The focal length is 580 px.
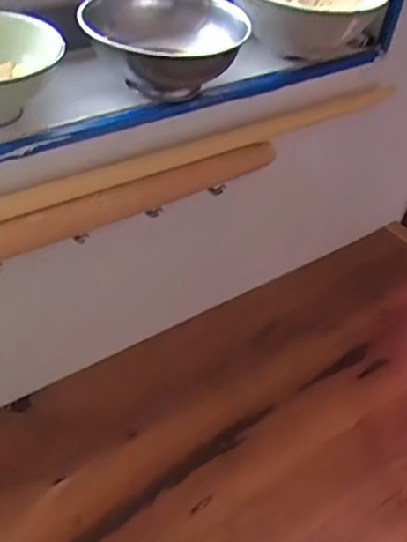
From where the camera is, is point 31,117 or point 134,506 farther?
point 134,506

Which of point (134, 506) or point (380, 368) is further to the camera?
point (380, 368)

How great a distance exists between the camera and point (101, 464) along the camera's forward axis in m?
0.592

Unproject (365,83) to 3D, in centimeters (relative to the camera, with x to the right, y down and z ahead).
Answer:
(19.2, -22.2, 71.7)

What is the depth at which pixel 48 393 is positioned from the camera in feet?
2.116

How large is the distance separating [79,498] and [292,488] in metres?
0.221

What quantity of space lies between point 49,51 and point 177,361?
36.1 cm

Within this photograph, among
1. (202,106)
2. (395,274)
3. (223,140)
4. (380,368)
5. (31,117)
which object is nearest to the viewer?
(31,117)

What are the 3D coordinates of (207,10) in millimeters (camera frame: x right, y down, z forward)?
(3, -240, 559)

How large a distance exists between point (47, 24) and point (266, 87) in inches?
8.63

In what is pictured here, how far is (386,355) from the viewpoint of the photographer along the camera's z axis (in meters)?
0.759

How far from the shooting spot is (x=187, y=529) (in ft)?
1.794

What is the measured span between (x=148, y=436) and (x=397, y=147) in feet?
2.214

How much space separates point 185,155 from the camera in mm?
597

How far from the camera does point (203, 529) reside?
54.7 cm

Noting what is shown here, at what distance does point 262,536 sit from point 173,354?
22.9cm

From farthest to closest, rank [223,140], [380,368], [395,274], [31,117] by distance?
[395,274], [380,368], [223,140], [31,117]

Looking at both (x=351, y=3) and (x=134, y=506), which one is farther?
(x=351, y=3)

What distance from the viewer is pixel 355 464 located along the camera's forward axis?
2.056ft

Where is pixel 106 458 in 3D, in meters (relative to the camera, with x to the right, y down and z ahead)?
(-0.103, 0.199, 0.601)

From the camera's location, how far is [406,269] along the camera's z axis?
0.859 meters

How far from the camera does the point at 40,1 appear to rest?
0.553 m

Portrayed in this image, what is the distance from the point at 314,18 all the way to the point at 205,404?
16.56 inches
